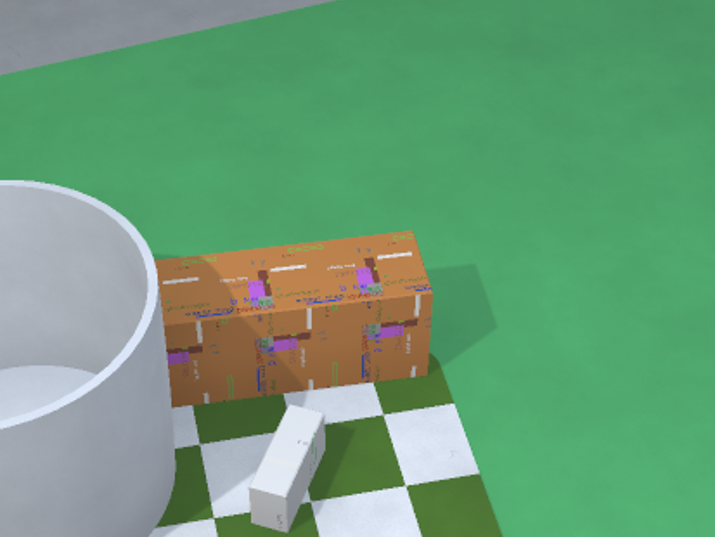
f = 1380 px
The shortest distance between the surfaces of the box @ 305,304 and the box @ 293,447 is 1.4 inches.
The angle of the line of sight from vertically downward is 48°.
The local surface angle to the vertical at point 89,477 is 1°.
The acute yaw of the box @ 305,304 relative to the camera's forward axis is 79°.
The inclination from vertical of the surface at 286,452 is 90°.
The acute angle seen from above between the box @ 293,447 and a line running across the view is 72°.
